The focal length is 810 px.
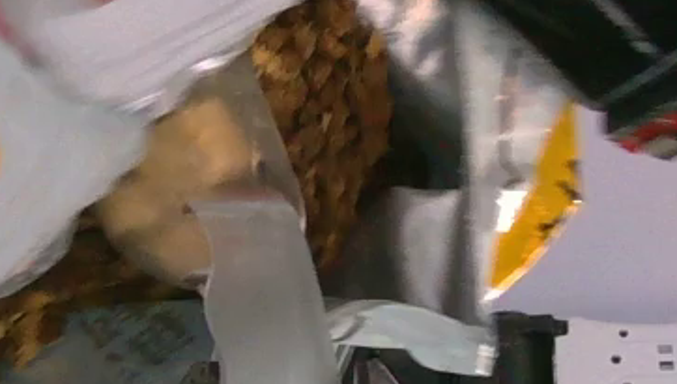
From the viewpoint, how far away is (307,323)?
144 millimetres

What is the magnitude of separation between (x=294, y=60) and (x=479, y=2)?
0.05 metres

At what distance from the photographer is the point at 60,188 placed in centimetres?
13.3

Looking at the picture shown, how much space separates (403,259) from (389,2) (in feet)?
0.21

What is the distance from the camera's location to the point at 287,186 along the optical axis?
0.18 m

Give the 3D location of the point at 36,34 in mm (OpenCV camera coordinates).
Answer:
(-52, -27, 140)

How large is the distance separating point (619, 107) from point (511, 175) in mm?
32

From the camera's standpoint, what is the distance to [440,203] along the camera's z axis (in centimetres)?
21.2

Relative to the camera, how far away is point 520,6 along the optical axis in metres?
0.20

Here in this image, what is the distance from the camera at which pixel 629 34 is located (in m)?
0.20

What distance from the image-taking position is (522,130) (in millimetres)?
219

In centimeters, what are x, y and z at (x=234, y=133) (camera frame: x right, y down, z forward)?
(-2.2, -1.2, 17.5)

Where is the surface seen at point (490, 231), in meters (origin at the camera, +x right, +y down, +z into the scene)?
(0.040, 0.011, 0.212)

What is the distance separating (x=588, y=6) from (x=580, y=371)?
365 mm

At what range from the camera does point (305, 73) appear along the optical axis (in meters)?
0.19

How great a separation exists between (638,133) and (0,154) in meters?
0.15

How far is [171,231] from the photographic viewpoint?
175 millimetres

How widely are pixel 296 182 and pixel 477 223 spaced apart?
0.06 metres
